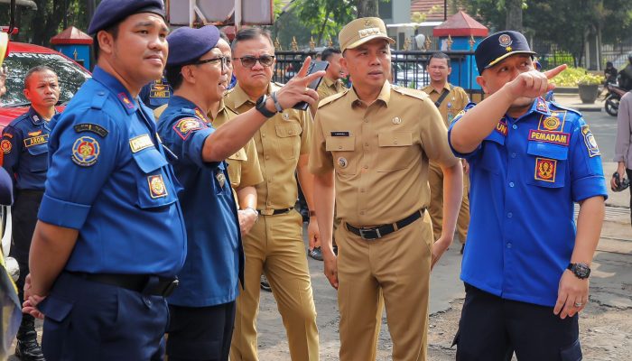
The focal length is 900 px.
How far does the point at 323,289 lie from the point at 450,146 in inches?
156

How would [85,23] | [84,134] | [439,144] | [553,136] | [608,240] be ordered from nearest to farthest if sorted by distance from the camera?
1. [84,134]
2. [553,136]
3. [439,144]
4. [608,240]
5. [85,23]

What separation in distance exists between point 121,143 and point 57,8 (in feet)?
65.0

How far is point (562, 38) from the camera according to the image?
145 ft

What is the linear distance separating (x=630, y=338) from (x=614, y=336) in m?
0.11

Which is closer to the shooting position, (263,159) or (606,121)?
(263,159)

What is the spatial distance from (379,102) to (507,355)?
1.51 meters

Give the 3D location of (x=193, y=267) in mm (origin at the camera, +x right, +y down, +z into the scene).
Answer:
(-507, 361, 3723)

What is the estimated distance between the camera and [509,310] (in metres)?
3.79

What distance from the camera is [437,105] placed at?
9.65 metres

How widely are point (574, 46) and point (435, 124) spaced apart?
1651 inches

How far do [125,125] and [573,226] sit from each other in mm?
1922

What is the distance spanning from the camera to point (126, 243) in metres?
3.02

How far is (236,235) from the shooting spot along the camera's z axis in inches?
153

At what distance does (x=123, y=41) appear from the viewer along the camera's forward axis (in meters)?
3.16

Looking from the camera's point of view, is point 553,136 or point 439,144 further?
point 439,144

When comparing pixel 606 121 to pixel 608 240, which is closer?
pixel 608 240

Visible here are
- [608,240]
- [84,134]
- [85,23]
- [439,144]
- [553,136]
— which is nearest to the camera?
[84,134]

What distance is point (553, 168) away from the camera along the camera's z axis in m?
3.73

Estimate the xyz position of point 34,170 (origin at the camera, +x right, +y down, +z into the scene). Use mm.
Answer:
(-1930, -71, 6164)

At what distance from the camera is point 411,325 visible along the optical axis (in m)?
4.62

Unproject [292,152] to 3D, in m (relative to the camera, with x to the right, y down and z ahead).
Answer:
(-0.14, -0.17, 5.40)

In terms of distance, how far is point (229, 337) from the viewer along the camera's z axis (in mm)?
3873
